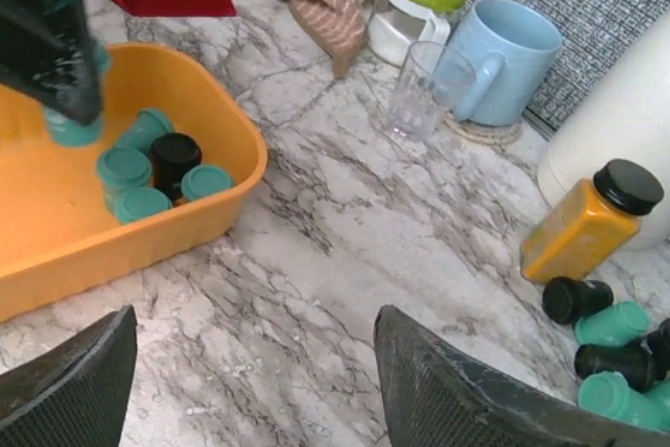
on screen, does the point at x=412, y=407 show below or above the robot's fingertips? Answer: The point at x=412, y=407 appears below the robot's fingertips in the photo.
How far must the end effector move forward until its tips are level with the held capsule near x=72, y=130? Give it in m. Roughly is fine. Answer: Roughly 0.12 metres ahead of the tips.
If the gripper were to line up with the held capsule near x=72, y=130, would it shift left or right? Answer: Left, as far as I can tell.
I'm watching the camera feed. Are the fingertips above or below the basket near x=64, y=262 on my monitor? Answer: In the photo, the fingertips are below the basket near x=64, y=262.
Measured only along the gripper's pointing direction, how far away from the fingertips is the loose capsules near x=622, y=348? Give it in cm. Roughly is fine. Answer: 12 centimetres.
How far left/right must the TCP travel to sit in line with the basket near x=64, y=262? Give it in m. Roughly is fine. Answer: About 0.10 metres left.
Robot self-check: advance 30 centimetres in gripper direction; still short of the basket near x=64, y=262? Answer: No
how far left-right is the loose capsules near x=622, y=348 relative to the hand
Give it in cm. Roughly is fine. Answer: Should be 26 centimetres right.
